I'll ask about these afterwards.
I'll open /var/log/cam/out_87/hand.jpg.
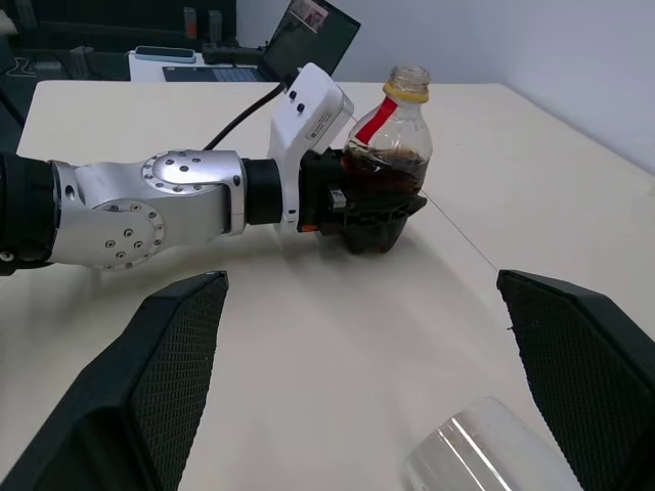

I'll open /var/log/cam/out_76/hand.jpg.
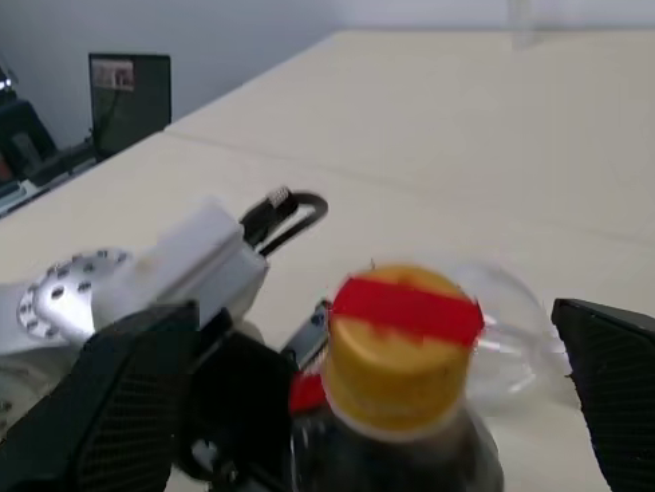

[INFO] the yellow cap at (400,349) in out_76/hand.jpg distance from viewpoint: 9.9cm.
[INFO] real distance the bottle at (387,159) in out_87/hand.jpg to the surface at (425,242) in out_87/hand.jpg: 11.6cm.
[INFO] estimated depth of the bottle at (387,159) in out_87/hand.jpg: 29.1cm.
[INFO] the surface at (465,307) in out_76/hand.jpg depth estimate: 10.5cm.
